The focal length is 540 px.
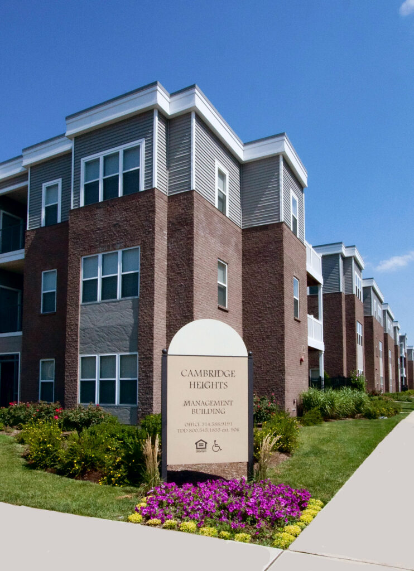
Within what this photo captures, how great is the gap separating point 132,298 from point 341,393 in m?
10.2

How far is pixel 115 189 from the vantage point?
57.4ft

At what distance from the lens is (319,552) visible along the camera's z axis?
588 cm

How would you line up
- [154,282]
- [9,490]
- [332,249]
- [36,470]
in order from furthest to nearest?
[332,249] > [154,282] > [36,470] > [9,490]

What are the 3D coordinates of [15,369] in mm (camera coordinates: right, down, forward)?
(-7415, 3280, 21094)

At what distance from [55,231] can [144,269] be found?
497 centimetres

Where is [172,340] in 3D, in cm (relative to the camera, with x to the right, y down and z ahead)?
(-59, 96, 938)

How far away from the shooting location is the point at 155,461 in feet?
29.1

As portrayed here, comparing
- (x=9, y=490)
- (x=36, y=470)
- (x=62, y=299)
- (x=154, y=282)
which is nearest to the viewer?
(x=9, y=490)

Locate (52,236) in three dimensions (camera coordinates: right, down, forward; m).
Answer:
(-5.52, -1.77, 19.44)

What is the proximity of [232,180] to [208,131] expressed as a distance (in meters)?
2.40

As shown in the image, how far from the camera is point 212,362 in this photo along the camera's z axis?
30.9ft

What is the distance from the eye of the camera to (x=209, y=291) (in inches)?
677

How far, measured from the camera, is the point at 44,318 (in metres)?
19.2

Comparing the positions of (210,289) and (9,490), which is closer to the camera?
(9,490)

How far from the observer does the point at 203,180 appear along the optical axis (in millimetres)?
17406

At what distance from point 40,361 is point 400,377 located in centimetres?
6609

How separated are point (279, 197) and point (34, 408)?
1094 centimetres

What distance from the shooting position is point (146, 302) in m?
16.0

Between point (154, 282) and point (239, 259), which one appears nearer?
point (154, 282)

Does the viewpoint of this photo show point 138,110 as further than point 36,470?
Yes

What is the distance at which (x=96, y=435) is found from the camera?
1103 centimetres

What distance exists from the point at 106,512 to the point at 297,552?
2.83 meters
